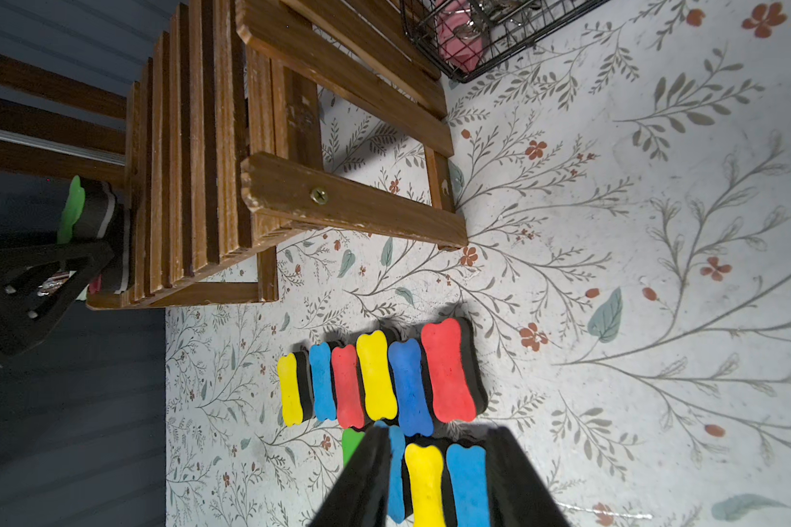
Which one's closer to my fingers, the blue eraser at (405, 353) or the yellow eraser at (373, 343)?
A) the yellow eraser
B) the blue eraser
-> B)
